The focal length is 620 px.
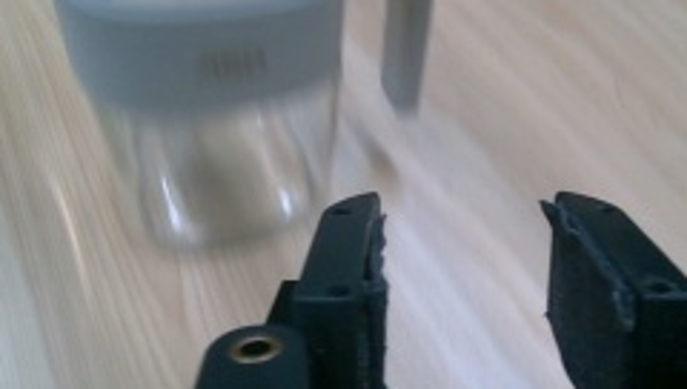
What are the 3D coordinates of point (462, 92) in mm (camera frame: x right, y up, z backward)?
(56, 48, -289)

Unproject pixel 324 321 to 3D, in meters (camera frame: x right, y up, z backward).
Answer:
(-0.002, -0.015, -0.073)

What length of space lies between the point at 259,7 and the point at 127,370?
0.384 feet

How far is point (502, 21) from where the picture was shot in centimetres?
32.7

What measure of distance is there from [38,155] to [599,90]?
25.1cm

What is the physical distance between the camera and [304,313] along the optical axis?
73mm

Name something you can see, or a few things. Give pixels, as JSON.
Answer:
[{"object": "jar", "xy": [196, 44]}]

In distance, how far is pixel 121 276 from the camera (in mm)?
218

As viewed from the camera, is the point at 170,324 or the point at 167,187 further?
the point at 167,187

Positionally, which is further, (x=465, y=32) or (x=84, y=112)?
(x=465, y=32)

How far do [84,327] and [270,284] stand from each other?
5.9 cm

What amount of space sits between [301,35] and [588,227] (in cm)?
10.9

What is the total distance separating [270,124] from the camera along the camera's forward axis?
10.45 inches

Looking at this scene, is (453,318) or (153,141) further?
(153,141)

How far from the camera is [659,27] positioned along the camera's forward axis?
341 millimetres

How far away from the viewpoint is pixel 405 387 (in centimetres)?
20.0

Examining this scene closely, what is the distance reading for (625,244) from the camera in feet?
0.26

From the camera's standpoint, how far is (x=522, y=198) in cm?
25.3
